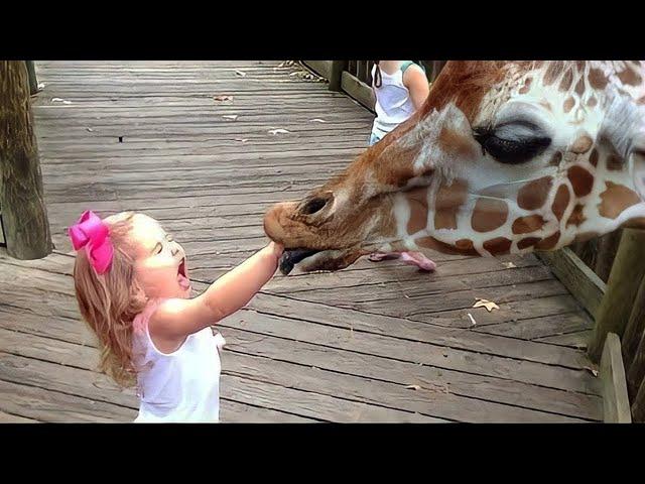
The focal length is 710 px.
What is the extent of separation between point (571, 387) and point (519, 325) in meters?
0.43

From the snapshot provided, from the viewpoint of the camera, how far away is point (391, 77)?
10.8ft

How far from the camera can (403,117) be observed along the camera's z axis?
10.9ft

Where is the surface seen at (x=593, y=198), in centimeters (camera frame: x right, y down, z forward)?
(51, -8, 135)

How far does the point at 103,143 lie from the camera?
4.96 metres

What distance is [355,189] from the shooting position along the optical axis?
1.43 meters

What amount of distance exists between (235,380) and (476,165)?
1.60 metres

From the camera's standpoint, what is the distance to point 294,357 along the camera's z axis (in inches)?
110

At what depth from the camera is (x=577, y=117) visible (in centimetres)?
128

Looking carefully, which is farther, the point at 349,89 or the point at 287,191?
the point at 349,89

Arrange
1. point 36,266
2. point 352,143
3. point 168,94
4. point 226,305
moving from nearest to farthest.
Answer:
point 226,305, point 36,266, point 352,143, point 168,94

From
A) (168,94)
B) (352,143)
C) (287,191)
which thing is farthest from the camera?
(168,94)

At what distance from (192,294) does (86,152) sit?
2.11 m

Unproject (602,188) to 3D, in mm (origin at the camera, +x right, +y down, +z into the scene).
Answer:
(525, -101, 1330)

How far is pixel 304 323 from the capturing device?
9.89 feet

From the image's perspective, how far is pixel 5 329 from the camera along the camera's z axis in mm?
2869

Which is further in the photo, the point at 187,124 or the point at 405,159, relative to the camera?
the point at 187,124

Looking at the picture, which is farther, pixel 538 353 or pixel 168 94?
pixel 168 94

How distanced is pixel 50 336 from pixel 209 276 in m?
0.78

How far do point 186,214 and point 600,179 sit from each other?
2.92 metres

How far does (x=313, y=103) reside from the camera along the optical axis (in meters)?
6.19

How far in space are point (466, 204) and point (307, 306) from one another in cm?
180

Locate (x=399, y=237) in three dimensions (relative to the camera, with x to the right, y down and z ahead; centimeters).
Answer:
(16, -1, 148)
